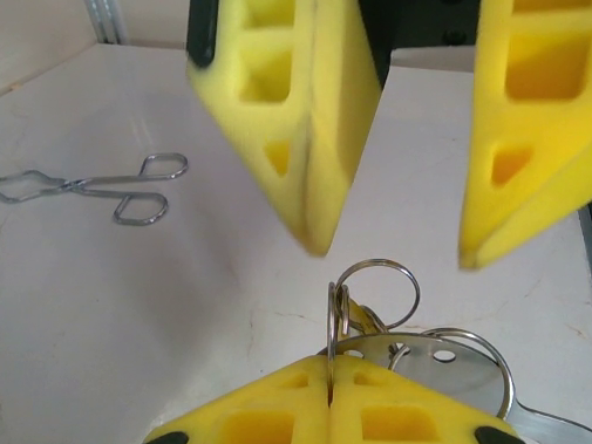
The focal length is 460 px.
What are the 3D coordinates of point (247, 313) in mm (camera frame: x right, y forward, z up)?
(-33, 324, -63)

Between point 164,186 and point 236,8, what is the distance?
15.16 inches

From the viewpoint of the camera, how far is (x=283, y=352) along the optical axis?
299mm

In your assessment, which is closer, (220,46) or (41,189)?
(220,46)

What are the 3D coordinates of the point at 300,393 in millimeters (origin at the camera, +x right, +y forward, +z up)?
(1, 76, -28)

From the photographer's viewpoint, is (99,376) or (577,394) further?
(99,376)

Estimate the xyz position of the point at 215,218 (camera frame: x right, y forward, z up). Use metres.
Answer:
(-0.070, 0.405, 0.003)

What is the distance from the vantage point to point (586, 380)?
26.5 cm

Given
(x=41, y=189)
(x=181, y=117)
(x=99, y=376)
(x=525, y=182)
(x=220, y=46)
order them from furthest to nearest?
(x=181, y=117) > (x=41, y=189) > (x=99, y=376) > (x=220, y=46) > (x=525, y=182)

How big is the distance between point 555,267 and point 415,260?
103 millimetres

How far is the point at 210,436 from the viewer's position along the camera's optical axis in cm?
6.6

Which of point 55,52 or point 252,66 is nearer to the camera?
point 252,66

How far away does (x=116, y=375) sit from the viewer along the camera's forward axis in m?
0.30

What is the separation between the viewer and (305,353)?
0.973 ft

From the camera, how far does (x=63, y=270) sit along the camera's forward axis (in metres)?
0.37

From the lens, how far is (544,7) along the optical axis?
66 mm

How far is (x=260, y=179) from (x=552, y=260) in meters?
0.33

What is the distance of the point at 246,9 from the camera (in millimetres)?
81

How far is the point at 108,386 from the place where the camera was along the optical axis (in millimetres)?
291

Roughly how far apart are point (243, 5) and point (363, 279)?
277 mm

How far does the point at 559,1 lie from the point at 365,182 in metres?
0.37

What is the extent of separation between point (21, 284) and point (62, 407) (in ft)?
0.41

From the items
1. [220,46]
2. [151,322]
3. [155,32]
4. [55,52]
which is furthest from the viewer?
[155,32]
